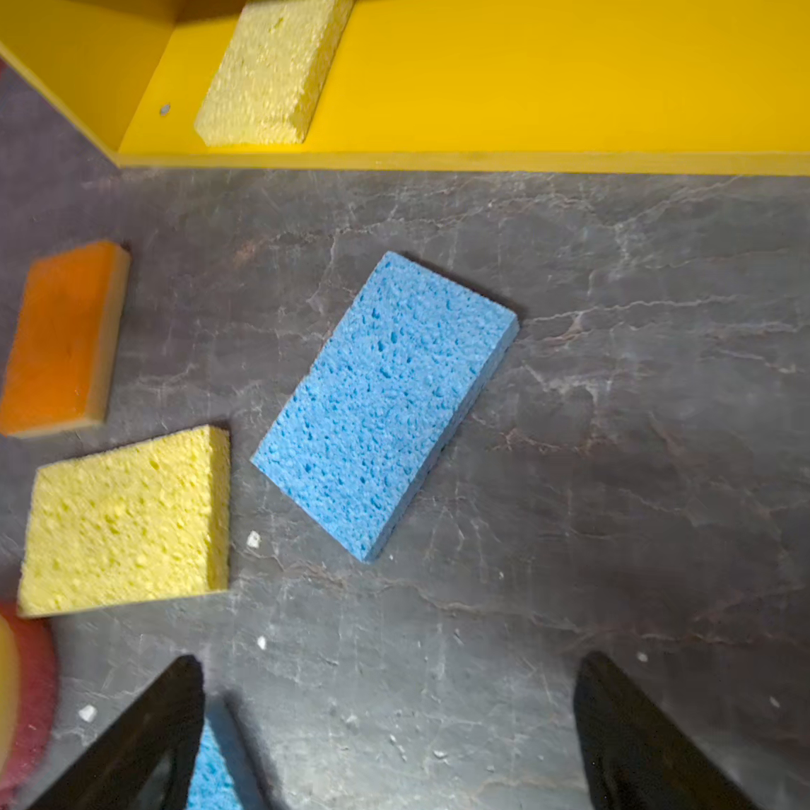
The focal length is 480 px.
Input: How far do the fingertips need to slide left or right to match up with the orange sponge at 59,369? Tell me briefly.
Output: My estimate is 8 in to the left.
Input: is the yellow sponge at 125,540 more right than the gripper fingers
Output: no
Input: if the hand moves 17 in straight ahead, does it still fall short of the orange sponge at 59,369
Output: no
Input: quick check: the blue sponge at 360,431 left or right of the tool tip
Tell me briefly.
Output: The answer is left.
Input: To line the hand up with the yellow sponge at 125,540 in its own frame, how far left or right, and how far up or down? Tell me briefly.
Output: It's 5 in to the left and 3 in down.
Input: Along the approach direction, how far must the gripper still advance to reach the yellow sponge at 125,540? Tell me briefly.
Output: 5 in along the approach axis.
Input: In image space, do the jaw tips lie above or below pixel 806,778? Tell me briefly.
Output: In the photo, the jaw tips are above pixel 806,778.
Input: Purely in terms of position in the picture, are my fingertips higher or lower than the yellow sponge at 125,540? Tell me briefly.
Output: The fingertips are lower in the picture.
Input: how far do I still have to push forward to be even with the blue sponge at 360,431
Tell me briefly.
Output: Something like 5 in.
